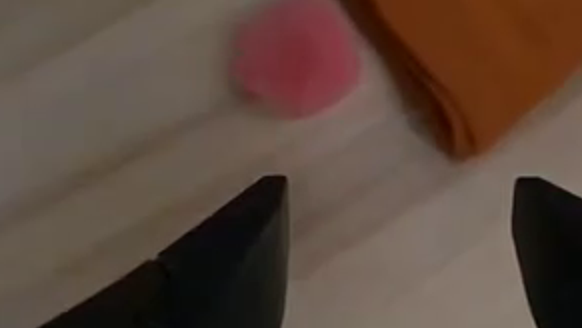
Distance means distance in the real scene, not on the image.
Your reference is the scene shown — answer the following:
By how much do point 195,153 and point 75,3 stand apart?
0.047 m

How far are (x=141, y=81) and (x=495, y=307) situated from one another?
4.73 inches

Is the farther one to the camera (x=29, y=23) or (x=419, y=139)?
(x=419, y=139)

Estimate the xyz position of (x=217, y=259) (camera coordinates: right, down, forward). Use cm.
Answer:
(-0.8, 1.1, 7.7)

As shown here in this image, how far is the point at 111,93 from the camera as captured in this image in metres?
0.164

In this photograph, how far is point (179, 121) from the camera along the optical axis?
16.8 cm

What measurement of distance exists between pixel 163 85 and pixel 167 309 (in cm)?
10.8

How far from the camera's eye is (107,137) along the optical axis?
0.164 metres

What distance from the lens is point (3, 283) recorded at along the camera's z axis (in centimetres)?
16.0

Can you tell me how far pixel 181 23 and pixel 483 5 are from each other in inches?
3.31

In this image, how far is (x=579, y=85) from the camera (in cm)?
19.8

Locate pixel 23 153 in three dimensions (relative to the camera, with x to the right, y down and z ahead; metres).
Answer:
(-0.063, -0.003, 0.160)

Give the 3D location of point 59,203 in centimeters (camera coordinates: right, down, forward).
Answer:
(-5.6, 0.9, 16.2)

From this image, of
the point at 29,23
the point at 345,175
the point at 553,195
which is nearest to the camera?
the point at 553,195

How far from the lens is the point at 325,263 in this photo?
0.179m

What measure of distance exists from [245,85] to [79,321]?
112 millimetres

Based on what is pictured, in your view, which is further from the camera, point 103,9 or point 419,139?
point 419,139

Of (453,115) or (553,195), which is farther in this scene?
(453,115)

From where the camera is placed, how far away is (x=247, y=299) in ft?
0.267

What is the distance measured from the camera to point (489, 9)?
0.585 ft

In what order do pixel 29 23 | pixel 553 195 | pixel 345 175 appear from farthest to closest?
pixel 345 175 → pixel 29 23 → pixel 553 195

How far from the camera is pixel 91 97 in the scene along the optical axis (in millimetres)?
163
